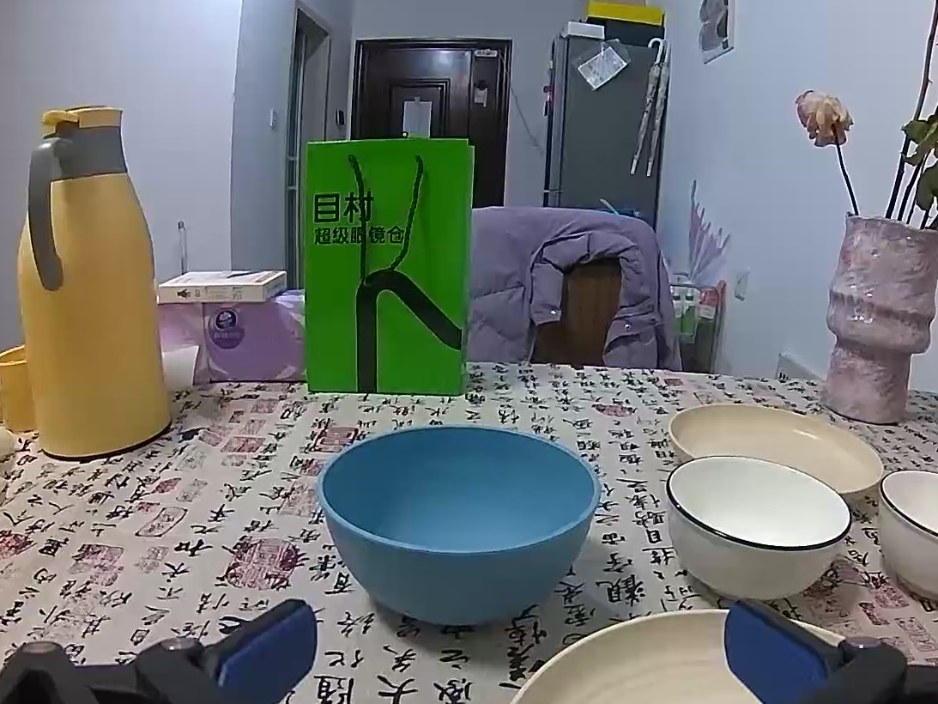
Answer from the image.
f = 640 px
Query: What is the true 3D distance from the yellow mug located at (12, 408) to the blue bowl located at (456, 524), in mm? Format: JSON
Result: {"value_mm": 538}
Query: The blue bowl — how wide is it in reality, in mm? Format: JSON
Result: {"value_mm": 127}
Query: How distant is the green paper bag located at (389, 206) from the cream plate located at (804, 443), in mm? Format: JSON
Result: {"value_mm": 492}
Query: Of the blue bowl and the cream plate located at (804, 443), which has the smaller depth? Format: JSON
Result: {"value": "blue bowl"}
